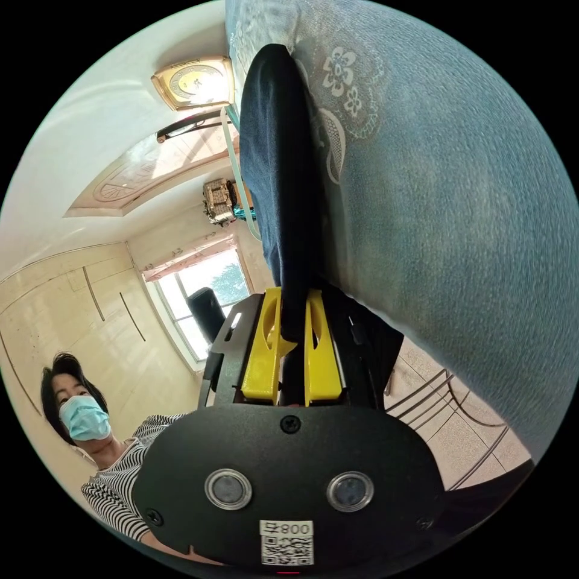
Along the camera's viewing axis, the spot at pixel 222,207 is 2.24 m out.
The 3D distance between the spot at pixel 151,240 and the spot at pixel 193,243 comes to 1.06 m.
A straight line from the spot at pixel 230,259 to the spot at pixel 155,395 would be 3.42 m long.
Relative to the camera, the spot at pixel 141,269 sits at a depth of 3.07 m.
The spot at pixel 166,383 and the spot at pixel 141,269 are 2.75 m apart.
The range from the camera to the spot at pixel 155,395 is 2.48 m.
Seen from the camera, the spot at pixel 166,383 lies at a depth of 2.98 m.
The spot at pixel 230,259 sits 3.56 m from the camera.
